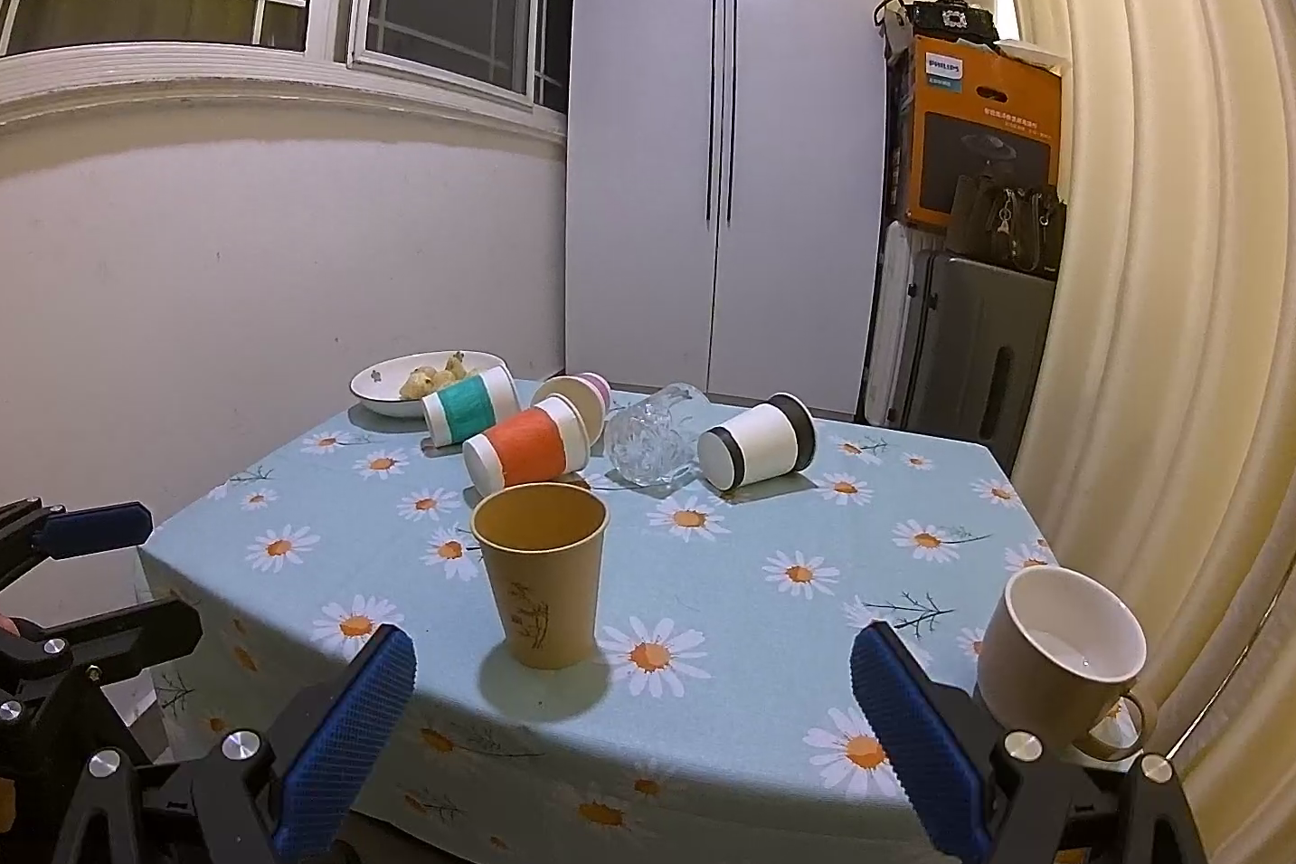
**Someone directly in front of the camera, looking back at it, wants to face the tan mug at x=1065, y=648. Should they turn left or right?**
left

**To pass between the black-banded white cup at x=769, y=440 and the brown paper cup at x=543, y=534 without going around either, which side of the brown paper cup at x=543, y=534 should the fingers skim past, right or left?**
right

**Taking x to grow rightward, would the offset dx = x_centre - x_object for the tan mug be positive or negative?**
negative

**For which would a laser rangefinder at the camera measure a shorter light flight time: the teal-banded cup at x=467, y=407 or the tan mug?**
the tan mug

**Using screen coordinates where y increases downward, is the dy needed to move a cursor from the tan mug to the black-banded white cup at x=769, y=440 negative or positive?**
negative

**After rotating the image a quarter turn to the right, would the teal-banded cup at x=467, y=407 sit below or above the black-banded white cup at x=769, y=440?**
above

